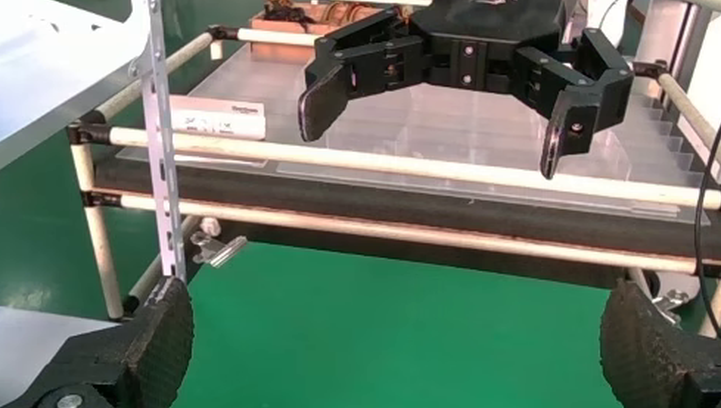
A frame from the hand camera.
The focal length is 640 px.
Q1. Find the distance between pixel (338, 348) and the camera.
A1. 656 millimeters

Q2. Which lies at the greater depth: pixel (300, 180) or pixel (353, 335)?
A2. pixel (300, 180)

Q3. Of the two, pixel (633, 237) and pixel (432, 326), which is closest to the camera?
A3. pixel (432, 326)

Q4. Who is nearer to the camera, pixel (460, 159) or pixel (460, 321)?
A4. pixel (460, 321)

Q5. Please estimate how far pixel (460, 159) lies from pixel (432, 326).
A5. 431 millimeters

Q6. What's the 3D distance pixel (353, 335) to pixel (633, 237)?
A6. 514 millimeters

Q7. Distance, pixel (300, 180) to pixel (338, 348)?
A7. 414 millimeters

